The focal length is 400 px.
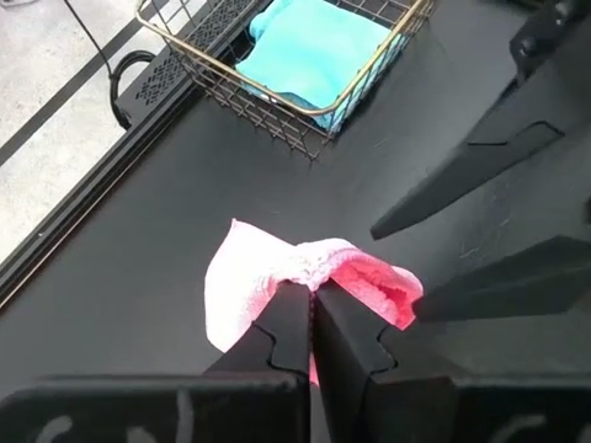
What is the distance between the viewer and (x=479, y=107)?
0.433 m

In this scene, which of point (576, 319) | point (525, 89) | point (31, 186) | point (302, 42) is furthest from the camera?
point (31, 186)

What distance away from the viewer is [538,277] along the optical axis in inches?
4.21

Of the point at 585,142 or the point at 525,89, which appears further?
the point at 585,142

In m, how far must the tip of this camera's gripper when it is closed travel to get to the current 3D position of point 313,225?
0.292

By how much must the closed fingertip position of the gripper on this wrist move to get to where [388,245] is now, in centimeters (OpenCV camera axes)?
(8.5, 0.3, 27.8)

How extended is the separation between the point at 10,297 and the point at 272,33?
1.305 ft

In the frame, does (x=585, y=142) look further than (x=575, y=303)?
Yes

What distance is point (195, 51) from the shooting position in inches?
13.27

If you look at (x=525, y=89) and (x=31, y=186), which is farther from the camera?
(x=31, y=186)

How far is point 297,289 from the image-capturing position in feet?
0.303

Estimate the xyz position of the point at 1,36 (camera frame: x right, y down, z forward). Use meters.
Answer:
(-1.330, -0.840, 1.717)

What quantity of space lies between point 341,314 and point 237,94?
43.0cm

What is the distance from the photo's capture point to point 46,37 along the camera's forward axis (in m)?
1.685

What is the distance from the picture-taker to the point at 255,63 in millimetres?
440

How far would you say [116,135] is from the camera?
57.29 inches

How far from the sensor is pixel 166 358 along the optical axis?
1.201 ft

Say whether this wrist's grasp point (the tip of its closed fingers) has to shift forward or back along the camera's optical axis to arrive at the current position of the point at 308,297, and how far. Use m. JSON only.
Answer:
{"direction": "back", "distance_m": 0.022}

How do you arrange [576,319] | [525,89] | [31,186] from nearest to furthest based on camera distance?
[525,89]
[576,319]
[31,186]

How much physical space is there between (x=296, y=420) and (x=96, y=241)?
0.436m

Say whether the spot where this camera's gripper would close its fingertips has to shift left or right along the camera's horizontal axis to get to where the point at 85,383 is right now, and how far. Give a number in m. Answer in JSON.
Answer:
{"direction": "left", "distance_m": 0.022}

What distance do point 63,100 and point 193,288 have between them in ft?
5.046

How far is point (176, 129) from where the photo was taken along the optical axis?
456 mm

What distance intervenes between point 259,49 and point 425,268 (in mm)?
291

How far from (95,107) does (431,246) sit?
152.9 cm

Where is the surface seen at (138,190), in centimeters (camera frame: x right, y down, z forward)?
(-17.5, -3.5, 43.3)

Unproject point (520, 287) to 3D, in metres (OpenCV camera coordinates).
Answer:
(0.059, 0.017, 0.108)
